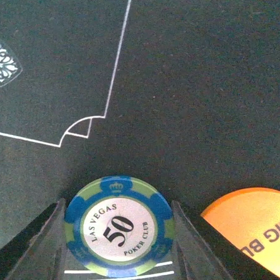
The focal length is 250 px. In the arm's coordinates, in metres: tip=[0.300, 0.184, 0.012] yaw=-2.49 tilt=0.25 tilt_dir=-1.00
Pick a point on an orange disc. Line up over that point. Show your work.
Orange disc: at (256, 226)
Where the gripper would land: (118, 215)
Error right in the picture ≈ 0.052 m
Error up in the picture ≈ -0.003 m
Picture right, in the arm's axes = (cos(yaw), sin(yaw)) = (cos(-2.49), sin(-2.49)) = (-0.795, -0.606)
Picture up, in the arm's axes = (-sin(yaw), cos(yaw)) = (0.606, -0.795)
Move = error right × picture right + error up × picture up = 0.052 × (-0.795, -0.606) + (-0.003) × (0.606, -0.795) = (-0.043, -0.029) m
Goal = tip + move = (0.300, 0.184) + (-0.043, -0.029) = (0.257, 0.155) m
Distance to move = √((-0.043)² + (-0.029)²) = 0.052 m
Lined up already (within 0.02 m)? 0.052 ≥ 0.02, so no
